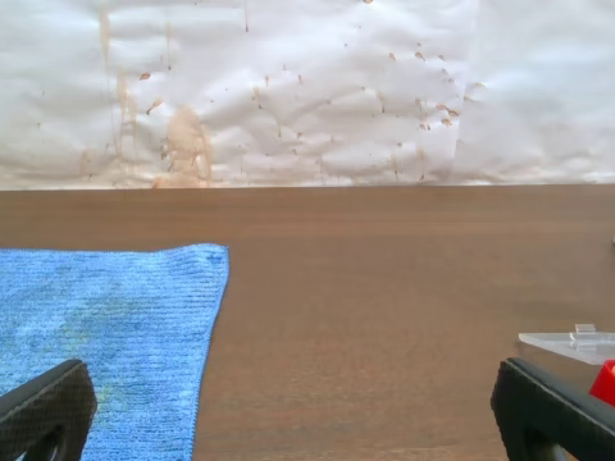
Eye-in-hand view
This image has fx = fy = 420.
Find the cloth and give the pixel. If something is missing from the image, reply can't see it.
(23, 334)
How long would a straight line from the spot at pixel (428, 327) to the spot at pixel (409, 351) be in centimetres? Use a full sentence.
A string stretched from the spot at pixel (428, 327) to the spot at pixel (409, 351) would measure 3.7 centimetres.
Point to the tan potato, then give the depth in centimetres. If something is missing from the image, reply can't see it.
can't see it
How far is the spot at pixel (199, 357) from me, looking through this camera in centimetres? Use a full sentence.
By my estimate, the spot at pixel (199, 357) is 31.9 centimetres from the camera.
Give the pixel coordinates of the brown table. If something is missing from the image, reply can't see it.
(369, 295)
